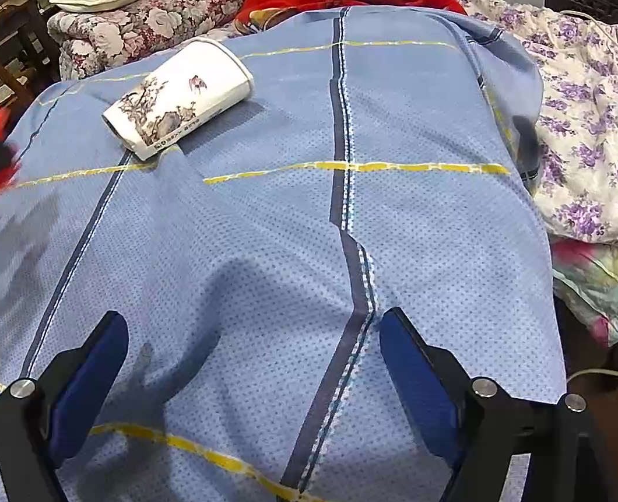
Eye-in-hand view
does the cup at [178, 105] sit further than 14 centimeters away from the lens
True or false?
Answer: True.
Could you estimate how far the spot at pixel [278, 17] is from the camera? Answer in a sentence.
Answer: It's roughly 59.9 centimeters from the lens.
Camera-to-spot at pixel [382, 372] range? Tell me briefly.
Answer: 11.0 centimeters.
